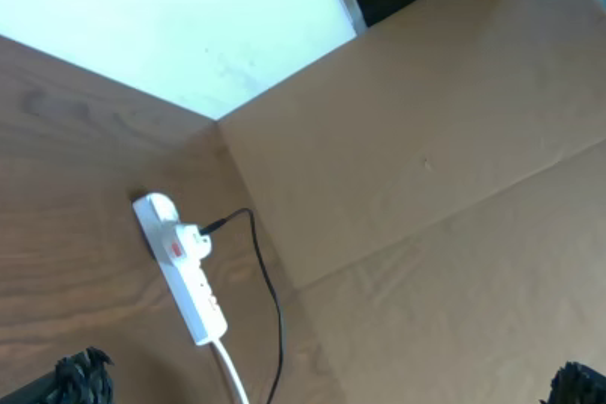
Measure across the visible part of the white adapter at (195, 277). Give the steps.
Physical size ~ 20.4 cm
Edge pixels: (156, 194), (222, 334)
Size in the image = sqrt((222 - 156)**2 + (334 - 194)**2) = 155 px
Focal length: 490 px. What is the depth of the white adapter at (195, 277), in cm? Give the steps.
Distance = focal length * physical size / size in the image = 490 * 20.4 / 155 = 64.5 cm
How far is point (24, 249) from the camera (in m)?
0.446
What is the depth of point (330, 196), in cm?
102.2
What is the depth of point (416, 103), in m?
0.964
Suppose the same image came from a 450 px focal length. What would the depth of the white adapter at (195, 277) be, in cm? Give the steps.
Distance = focal length * physical size / size in the image = 450 * 20.4 / 155 = 59.2 cm
